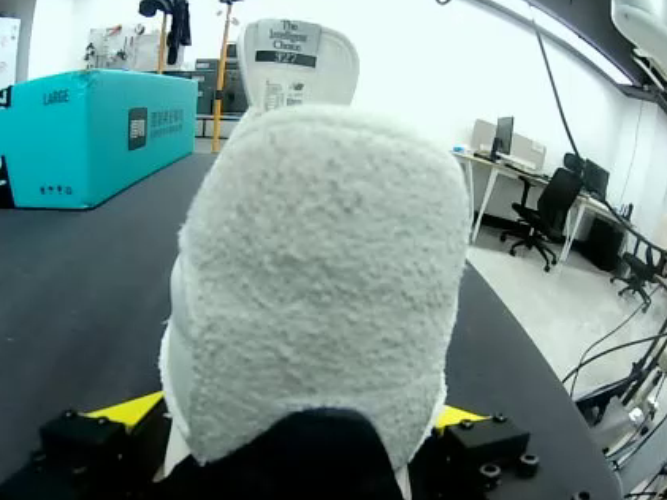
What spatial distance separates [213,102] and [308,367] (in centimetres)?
279.0

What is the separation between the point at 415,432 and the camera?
69 millimetres

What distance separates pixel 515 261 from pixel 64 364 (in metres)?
3.190

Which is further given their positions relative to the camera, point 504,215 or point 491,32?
point 504,215

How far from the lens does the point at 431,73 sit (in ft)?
9.333

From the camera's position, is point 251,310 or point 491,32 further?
point 491,32

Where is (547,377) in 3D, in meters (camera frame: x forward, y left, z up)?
(0.179, -0.148, -0.080)

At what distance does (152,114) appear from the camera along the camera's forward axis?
40.7cm

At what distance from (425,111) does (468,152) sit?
0.573 metres

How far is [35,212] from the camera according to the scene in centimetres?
26.7

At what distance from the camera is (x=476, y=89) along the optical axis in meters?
2.946

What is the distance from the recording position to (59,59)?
2123 millimetres

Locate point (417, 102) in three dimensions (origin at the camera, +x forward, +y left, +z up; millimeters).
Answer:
(2965, -850, 1443)

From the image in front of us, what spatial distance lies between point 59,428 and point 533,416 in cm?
20.8

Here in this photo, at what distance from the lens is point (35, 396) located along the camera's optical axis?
3.65 inches

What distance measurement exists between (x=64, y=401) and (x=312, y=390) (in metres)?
0.123

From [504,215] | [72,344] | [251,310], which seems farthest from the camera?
[504,215]

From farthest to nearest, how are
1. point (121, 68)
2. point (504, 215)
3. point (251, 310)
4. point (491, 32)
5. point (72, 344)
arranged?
point (504, 215) → point (491, 32) → point (121, 68) → point (72, 344) → point (251, 310)

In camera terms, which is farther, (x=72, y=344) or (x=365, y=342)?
(x=72, y=344)

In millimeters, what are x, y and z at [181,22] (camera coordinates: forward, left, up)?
(1888, 1050, 1756)

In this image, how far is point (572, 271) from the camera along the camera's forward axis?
116.00 inches

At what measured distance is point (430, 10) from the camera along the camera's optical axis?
2.534 meters

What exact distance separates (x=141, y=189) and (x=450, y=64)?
3340 millimetres
